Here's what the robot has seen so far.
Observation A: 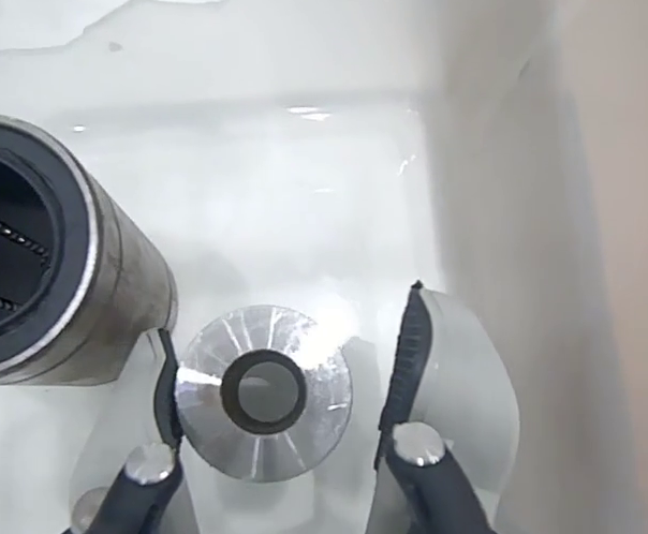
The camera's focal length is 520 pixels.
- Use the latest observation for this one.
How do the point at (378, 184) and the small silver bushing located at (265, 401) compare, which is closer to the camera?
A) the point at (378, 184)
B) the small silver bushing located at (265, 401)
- B)
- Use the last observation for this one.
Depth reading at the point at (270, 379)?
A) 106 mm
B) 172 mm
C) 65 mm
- A)
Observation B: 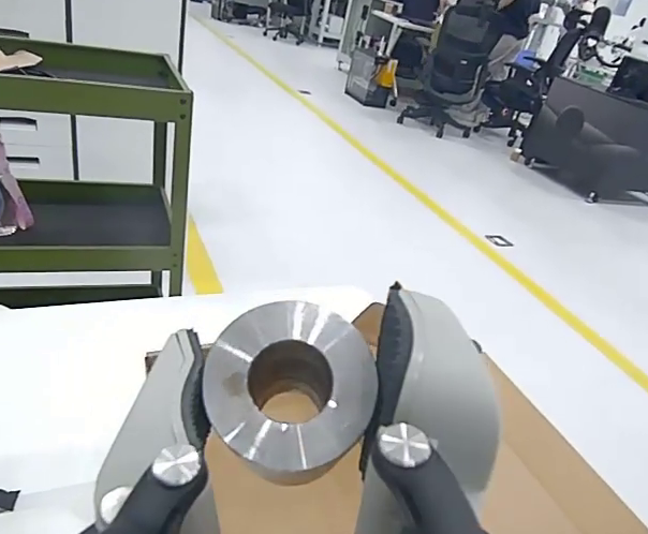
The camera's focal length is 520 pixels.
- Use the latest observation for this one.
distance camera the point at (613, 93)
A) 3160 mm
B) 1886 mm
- A)
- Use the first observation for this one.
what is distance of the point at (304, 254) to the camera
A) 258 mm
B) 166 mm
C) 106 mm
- B)
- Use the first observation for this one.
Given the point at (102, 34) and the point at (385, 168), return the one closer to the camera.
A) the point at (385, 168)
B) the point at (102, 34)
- B)
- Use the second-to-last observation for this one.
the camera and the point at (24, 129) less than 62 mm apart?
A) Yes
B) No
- B)
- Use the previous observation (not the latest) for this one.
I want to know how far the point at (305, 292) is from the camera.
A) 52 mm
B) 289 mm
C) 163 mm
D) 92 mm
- C)
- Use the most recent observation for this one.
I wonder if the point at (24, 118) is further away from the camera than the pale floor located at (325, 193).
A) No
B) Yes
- A)
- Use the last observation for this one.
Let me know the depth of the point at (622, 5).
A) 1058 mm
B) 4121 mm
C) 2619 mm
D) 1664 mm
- B)
